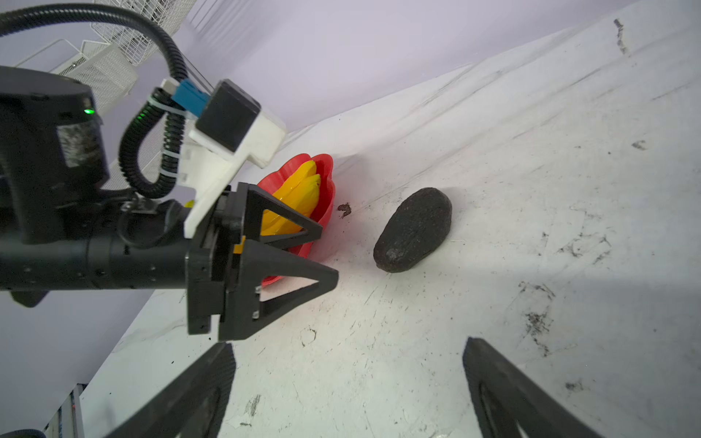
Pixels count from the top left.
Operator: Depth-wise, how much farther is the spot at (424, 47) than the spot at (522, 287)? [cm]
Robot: That's about 24.4 centimetres.
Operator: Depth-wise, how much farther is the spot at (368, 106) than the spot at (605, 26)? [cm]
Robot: That's about 23.4 centimetres.
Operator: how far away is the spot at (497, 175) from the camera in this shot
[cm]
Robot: About 26.3 centimetres.
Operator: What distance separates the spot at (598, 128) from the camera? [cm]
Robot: It's roughly 23.2 centimetres from the lens.
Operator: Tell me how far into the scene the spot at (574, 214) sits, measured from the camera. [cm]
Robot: Roughly 20.3 centimetres.
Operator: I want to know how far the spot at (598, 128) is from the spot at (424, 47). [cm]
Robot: Somewhere around 30.3 centimetres.
